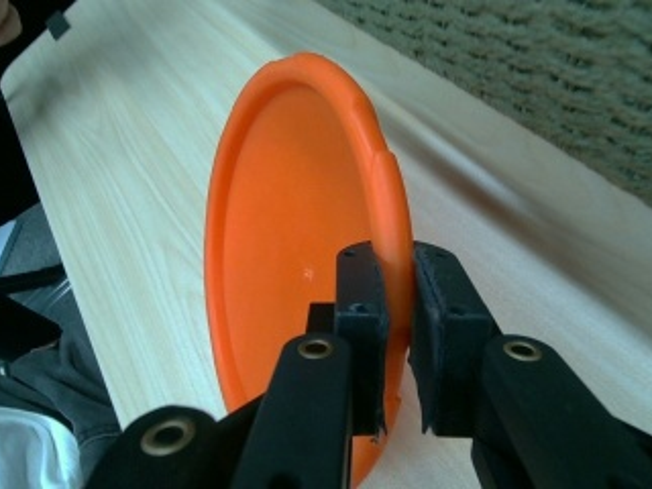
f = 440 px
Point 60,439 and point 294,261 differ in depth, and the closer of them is point 294,261.
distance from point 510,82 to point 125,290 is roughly 0.238 metres
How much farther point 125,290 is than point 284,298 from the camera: 0.085 metres.
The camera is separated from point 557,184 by 0.181 metres.
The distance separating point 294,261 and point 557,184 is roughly 0.115 metres.
